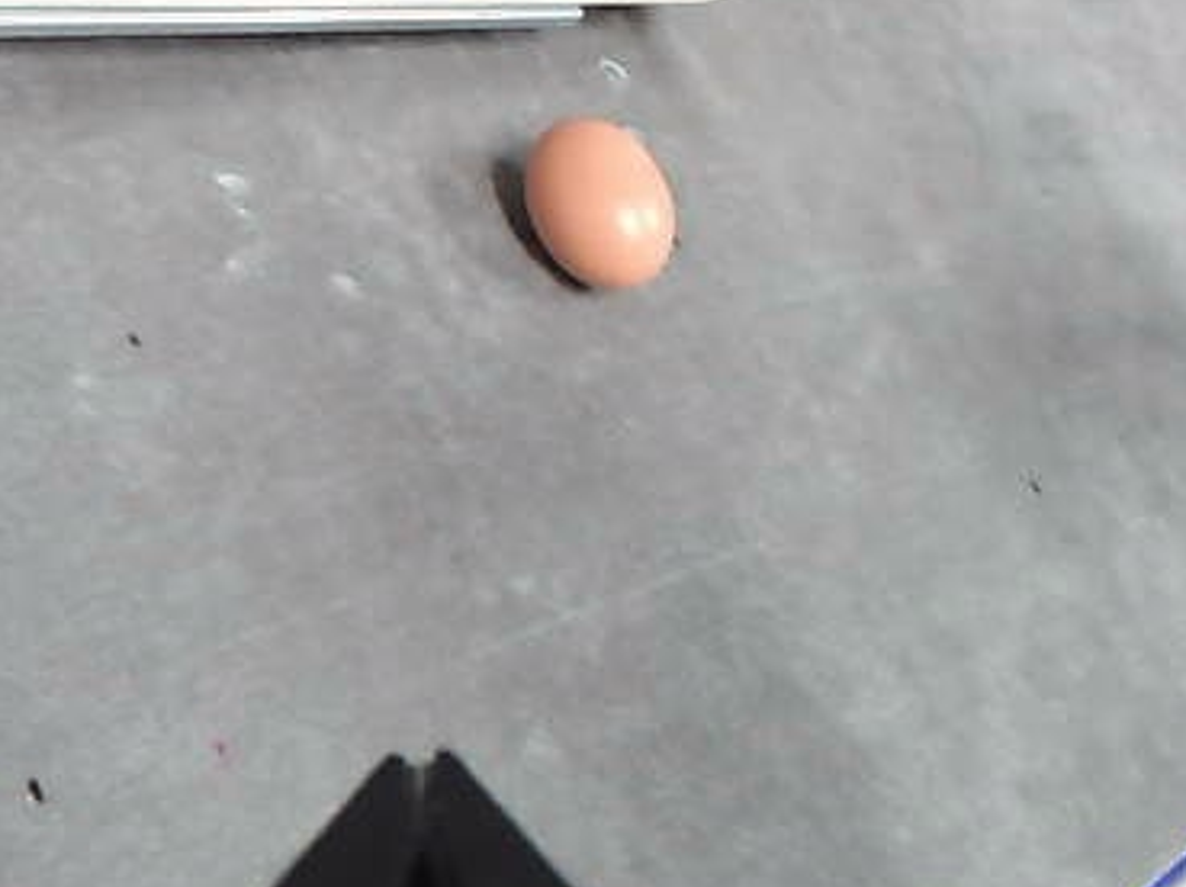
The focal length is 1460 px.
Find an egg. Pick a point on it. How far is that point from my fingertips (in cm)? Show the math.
Where the fingertips would meet: at (434, 792), depth: about 12.3 cm
Egg: at (599, 204), depth: about 45.6 cm
Ahead = object depth - fingertip depth = 45.6 - 12.3 = 33.3 cm
Right of the fingertips: about 5.4 cm
Down from the fingertips: about -10.4 cm
Distance = sqrt(ahead^2 + right^2 + down^2) = sqrt(33.3^2 + 5.4^2 + (-10.4)^2) = 35.3 cm
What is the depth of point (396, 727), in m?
0.362
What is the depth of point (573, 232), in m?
0.459
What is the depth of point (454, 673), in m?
0.378
